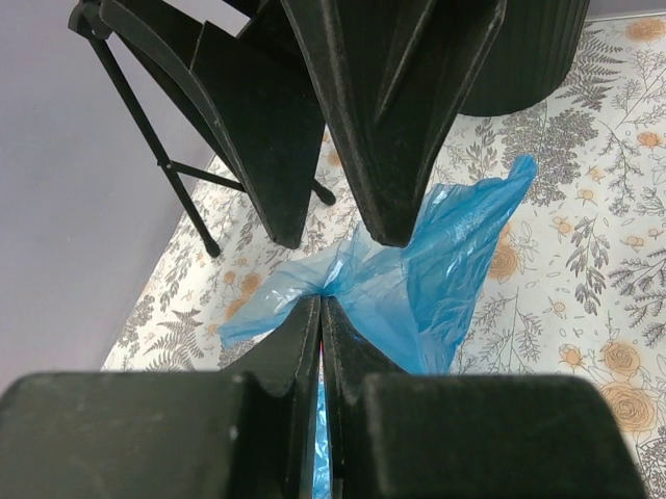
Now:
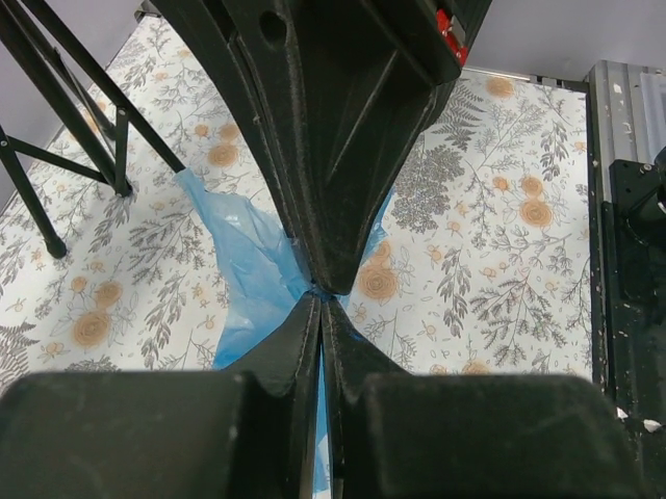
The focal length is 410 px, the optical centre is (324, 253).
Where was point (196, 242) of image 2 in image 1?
[319, 235]
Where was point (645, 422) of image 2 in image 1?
out of view
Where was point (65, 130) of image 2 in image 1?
[216, 155]
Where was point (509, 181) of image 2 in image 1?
[660, 135]
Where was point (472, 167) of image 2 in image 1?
[609, 127]
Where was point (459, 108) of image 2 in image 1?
[590, 65]
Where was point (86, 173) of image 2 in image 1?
[232, 185]
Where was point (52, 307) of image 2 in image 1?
[211, 296]
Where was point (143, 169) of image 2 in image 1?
hidden
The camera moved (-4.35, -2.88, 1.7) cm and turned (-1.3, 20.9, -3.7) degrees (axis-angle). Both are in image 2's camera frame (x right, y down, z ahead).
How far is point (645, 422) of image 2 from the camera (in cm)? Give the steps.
Match in image 1: out of view, so can't triangulate
Depth by eye: about 39.5 cm
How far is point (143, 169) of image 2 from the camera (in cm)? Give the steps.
Match in image 1: hidden, so can't triangulate
Depth by eye: about 53.0 cm
